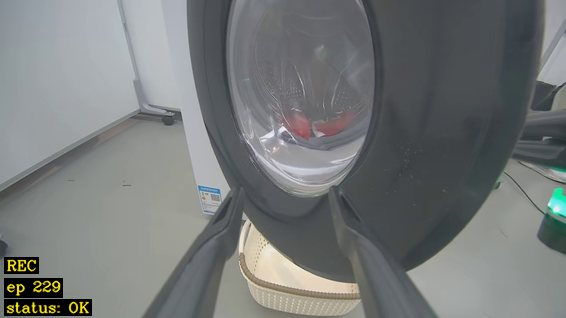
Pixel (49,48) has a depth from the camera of 63.9cm.
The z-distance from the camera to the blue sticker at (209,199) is 58.0cm.
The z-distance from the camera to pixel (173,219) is 59.3cm.
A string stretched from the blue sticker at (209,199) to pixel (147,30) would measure 75.0cm.
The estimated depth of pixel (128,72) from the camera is 89.6cm.
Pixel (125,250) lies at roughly 49.8cm from the camera.
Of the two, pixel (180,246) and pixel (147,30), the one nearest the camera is pixel (180,246).
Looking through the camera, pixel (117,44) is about 81.5cm away.
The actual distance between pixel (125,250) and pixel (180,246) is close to 12.0cm.
